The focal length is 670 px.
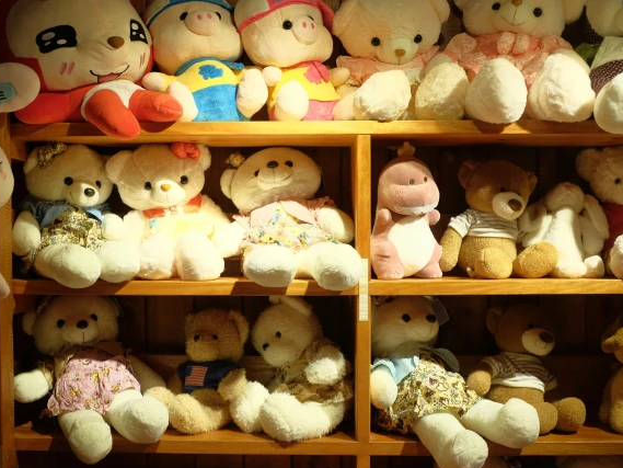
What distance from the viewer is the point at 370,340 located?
155 centimetres

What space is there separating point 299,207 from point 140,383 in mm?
598

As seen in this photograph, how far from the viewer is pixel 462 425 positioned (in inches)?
60.6

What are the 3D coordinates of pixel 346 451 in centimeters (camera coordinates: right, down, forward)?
(8, 50, 154)

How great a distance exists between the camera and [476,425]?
4.98ft

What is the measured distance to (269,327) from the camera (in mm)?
1643

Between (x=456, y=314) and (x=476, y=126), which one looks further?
(x=456, y=314)

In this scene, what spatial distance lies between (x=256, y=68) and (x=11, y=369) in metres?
0.91

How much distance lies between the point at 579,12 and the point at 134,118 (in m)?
1.11

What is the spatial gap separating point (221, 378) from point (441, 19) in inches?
40.9

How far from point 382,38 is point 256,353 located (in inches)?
33.9

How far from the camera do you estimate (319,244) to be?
4.89 feet

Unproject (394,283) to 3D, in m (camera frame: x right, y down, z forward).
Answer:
(0.19, 0.11, 1.53)

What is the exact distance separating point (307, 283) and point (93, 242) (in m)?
0.51

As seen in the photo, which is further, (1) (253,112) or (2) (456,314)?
(2) (456,314)

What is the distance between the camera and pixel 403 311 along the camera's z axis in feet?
5.42

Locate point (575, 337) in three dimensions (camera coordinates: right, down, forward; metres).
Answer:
(0.71, 0.28, 1.85)

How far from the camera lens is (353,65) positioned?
1.68m

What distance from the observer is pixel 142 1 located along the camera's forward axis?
1792 mm

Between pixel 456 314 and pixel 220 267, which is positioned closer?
pixel 220 267

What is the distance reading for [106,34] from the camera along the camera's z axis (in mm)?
1501
